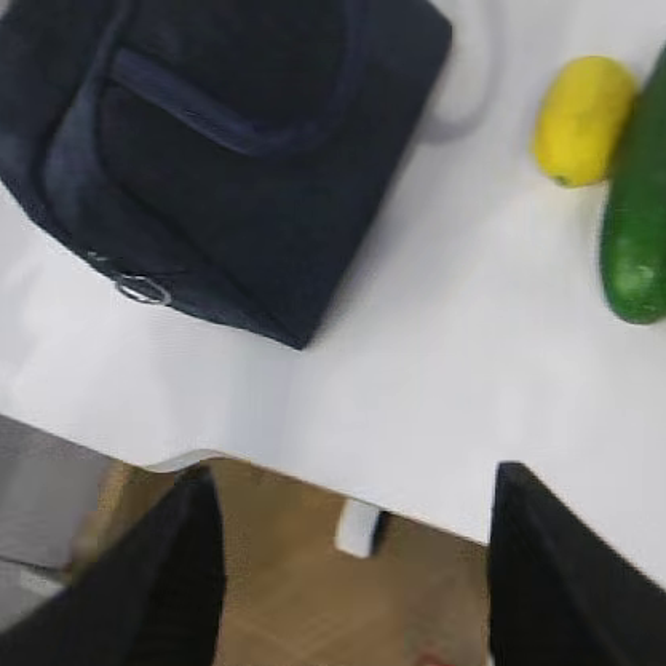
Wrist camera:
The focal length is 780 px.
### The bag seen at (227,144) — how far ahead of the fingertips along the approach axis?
Roughly 28.0 cm.

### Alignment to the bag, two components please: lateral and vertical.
Left by 5.2 cm, then up by 1.0 cm.

